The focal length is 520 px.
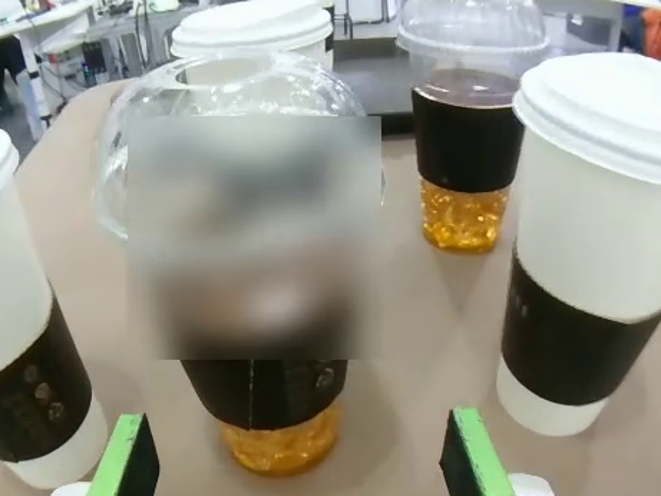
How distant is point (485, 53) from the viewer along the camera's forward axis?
9.93 inches

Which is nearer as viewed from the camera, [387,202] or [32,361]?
[32,361]

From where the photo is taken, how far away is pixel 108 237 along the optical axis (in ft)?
1.274

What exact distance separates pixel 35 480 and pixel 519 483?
0.737 feet

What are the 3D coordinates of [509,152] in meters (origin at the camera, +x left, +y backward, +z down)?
(-0.109, -0.301, -0.059)

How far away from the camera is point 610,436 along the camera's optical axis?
22.8cm

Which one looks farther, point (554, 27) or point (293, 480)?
point (554, 27)

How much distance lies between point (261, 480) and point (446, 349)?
0.126m

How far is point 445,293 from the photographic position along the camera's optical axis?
1.052 ft

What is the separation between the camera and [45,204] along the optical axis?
44.3cm

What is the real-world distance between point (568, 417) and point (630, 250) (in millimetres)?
103

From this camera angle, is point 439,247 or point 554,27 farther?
point 554,27

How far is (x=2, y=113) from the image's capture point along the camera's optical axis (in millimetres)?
2570

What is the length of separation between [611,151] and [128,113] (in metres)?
0.139

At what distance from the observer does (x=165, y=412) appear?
0.833 ft

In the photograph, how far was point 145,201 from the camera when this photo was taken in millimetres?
126

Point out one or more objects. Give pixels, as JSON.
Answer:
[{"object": "clear cup", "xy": [277, 433]}]

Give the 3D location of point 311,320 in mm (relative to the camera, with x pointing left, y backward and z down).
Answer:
(6, -154, 22)
